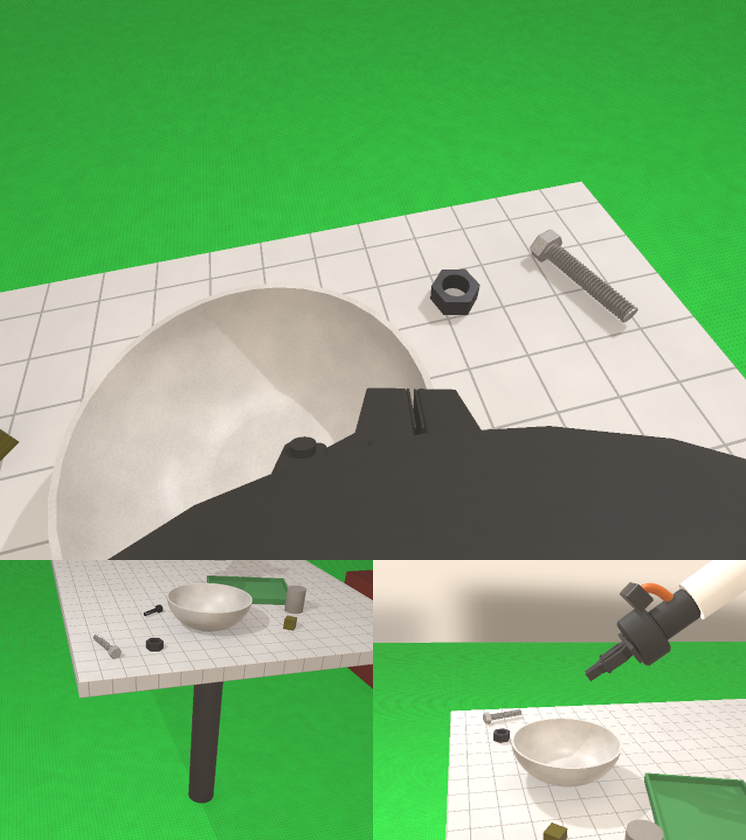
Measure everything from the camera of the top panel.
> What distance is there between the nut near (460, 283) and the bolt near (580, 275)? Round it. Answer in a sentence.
The Euclidean distance from the nut near (460, 283) to the bolt near (580, 275) measures 3 inches.
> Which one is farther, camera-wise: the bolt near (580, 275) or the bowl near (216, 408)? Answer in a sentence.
Looking at the bolt near (580, 275) and the bowl near (216, 408), the one further back is the bolt.
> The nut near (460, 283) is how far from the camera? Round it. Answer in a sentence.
The range from the camera to the nut near (460, 283) is 12 inches.
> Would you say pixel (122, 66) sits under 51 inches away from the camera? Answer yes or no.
no
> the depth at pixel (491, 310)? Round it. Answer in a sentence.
Pixel (491, 310) lies at roughly 11 inches from the camera.
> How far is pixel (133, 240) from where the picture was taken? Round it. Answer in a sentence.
In camera coordinates, pixel (133, 240) has a depth of 61 inches.
